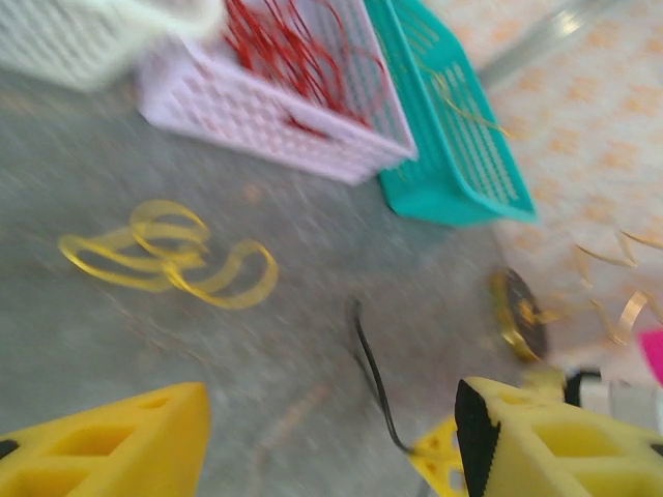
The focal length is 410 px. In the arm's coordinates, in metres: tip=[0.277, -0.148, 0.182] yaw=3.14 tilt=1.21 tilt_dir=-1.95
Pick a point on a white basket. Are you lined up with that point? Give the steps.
White basket: pixel (75, 44)
Where the gripper would land if lowered straight down: (95, 466)
Gap right in the picture ≈ -0.088 m
Gap up in the picture ≈ 0.189 m
Picture right, in the arm's axes = (cos(yaw), sin(yaw)) = (cos(3.14), sin(3.14)) = (-1.000, 0.002)
Picture up, in the arm's axes = (-sin(yaw), cos(yaw)) = (-0.002, -1.000)
Move = gap right · picture right + gap up · picture up = -0.088 · (-1.000, 0.002) + 0.189 · (-0.002, -1.000) = (0.088, -0.189) m
Target = tip + move = (0.277, -0.148) + (0.088, -0.189) = (0.365, -0.337) m
Length of the move = √(0.088² + (-0.189)²) = 0.208 m
Lined up (within 0.02 m)? 0.208 ≥ 0.02, so no
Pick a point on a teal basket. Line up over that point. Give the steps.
Teal basket: pixel (450, 194)
Where the gripper would land if lowered straight down: (95, 466)
Gap right in the picture ≈ 0.242 m
Gap up in the picture ≈ 0.264 m
Picture right, in the arm's axes = (cos(yaw), sin(yaw)) = (cos(3.14), sin(3.14)) = (-1.000, 0.002)
Picture up, in the arm's axes = (-sin(yaw), cos(yaw)) = (-0.002, -1.000)
Move = gap right · picture right + gap up · picture up = 0.242 · (-1.000, 0.002) + 0.264 · (-0.002, -1.000) = (-0.243, -0.264) m
Target = tip + move = (0.277, -0.148) + (-0.243, -0.264) = (0.034, -0.412) m
Length of the move = √((-0.243)² + (-0.264)²) = 0.359 m
Already lined up (within 0.02 m)? 0.359 ≥ 0.02, so no
